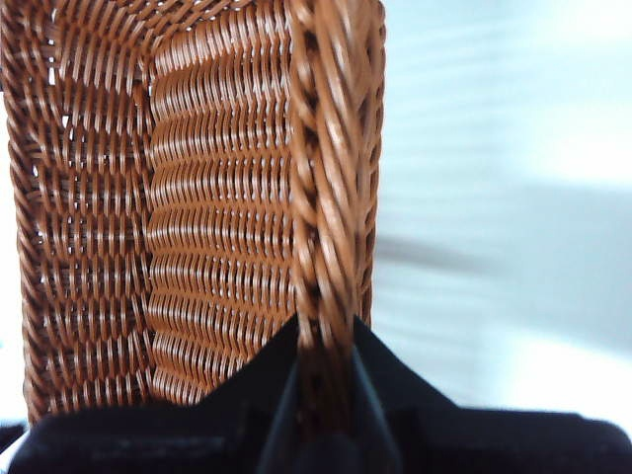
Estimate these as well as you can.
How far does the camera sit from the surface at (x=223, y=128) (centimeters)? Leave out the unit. 20.2
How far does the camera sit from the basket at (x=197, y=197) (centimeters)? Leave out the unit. 21.5
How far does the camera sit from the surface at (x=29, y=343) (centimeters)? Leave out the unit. 21.3
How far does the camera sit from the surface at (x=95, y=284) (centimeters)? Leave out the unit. 23.1
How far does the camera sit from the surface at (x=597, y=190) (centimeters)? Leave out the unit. 20.0
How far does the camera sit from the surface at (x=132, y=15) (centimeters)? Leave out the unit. 21.6
